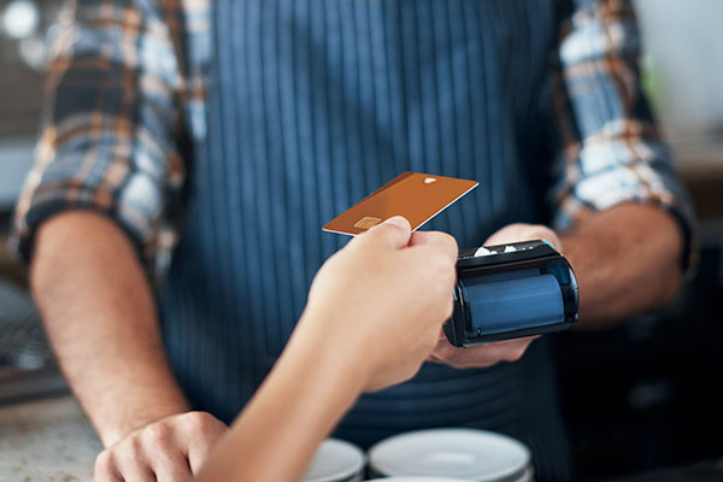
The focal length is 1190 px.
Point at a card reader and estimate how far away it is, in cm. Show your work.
Location: (511, 293)
Edges: (445, 324), (574, 276)
Size in the image = sqrt((574 - 445)**2 + (324 - 276)**2) = 138 px
Physical size ~ 7.8 cm
Distance = focal length * physical size / size in the image = 1190 * 7.8 / 138 = 67.3 cm
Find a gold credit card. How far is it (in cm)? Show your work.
Location: (403, 201)
Edges: (324, 227), (475, 181)
Size in the image = sqrt((475 - 324)**2 + (227 - 181)**2) = 158 px
Physical size ~ 9.1 cm
Distance = focal length * physical size / size in the image = 1190 * 9.1 / 158 = 68.5 cm
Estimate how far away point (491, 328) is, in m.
0.67
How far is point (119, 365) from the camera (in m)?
0.98
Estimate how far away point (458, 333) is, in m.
0.67
